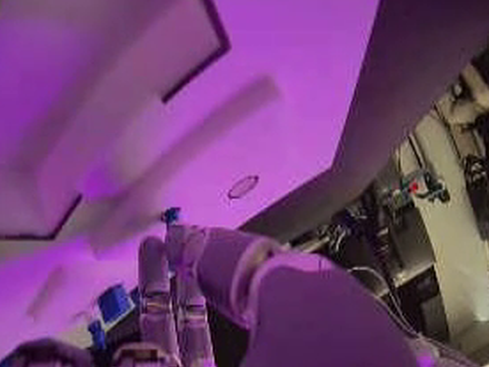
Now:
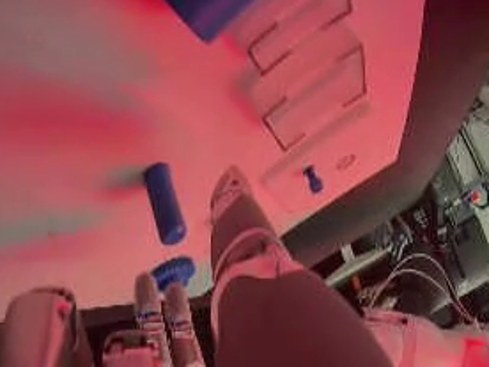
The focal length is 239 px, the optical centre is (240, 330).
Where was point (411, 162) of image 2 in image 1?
[351, 166]
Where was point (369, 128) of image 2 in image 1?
[281, 128]
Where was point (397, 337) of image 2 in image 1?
out of view
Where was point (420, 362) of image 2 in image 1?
out of view
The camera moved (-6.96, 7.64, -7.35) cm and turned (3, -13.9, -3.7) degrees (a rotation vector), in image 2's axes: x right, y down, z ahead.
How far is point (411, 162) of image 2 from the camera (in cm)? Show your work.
Match in image 1: (351, 166)
Lens distortion: too large to triangulate
Estimated depth ≈ 29.4 cm
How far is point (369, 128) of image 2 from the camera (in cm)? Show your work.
Match in image 1: (281, 128)
Lens distortion: too large to triangulate
Estimated depth ≈ 17.8 cm
